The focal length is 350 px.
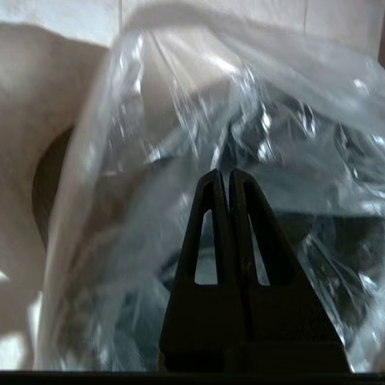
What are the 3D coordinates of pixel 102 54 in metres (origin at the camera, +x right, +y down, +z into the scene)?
(-0.104, -0.158, 0.399)

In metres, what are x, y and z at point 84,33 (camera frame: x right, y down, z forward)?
(-0.120, -0.175, 0.383)

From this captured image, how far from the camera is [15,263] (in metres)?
0.40

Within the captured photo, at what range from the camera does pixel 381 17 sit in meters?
0.61

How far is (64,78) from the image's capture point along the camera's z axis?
38.3 centimetres

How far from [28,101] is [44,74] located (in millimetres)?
33

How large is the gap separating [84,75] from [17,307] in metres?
0.28

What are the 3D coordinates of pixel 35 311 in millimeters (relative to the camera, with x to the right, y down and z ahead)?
(-194, 146, 422)

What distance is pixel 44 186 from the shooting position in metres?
0.39

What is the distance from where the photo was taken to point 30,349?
1.404 feet

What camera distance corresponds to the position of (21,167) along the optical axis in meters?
0.38

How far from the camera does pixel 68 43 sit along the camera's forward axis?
377 millimetres

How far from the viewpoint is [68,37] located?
376mm

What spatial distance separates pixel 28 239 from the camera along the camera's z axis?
1.315ft

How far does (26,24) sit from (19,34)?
0.041 ft
